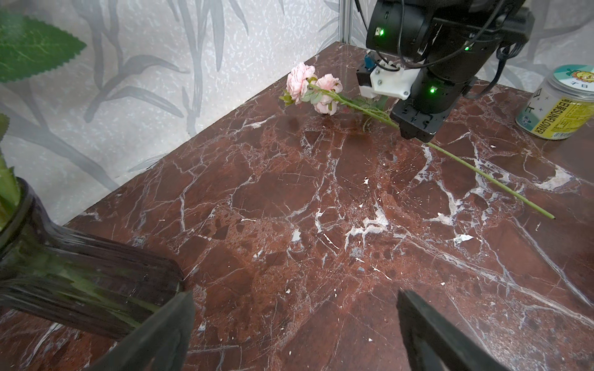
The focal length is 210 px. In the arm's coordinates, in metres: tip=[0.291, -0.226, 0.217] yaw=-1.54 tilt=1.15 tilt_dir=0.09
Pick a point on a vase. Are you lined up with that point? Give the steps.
Vase: at (77, 279)
Where the gripper would land if lowered vertically: (319, 339)
Error right in the picture ≈ -0.222 m
Error up in the picture ≈ 0.038 m
Picture right, in the arm's axes = (cos(yaw), sin(yaw)) = (cos(-1.54), sin(-1.54)) = (0.031, -1.000)
Picture up, in the arm's axes = (-sin(yaw), cos(yaw)) = (1.000, 0.031)
Move = error right × picture right + error up × picture up = -0.222 × (0.031, -1.000) + 0.038 × (1.000, 0.031) = (0.031, 0.223) m
Target = tip + move = (0.291, -0.226) + (0.031, 0.223) = (0.322, -0.003) m
Distance to move = √(0.031² + 0.223²) = 0.225 m
Lined up (within 0.02 m)? 0.225 ≥ 0.02, so no
